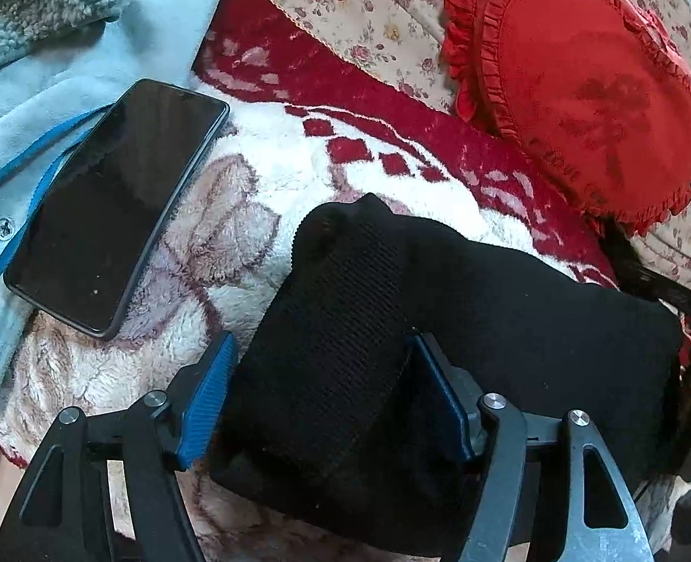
How far does the camera sit from the surface at x=426, y=201? Reply in plain English.
Around 7.3 in.
Compare the surface at x=207, y=176 with the surface at x=149, y=264: which one is closer to the camera? Reply in plain English.
Looks like the surface at x=149, y=264.
Is it the surface at x=209, y=360 or the surface at x=435, y=206 that's farther from the camera? Reply in plain English.
The surface at x=435, y=206.
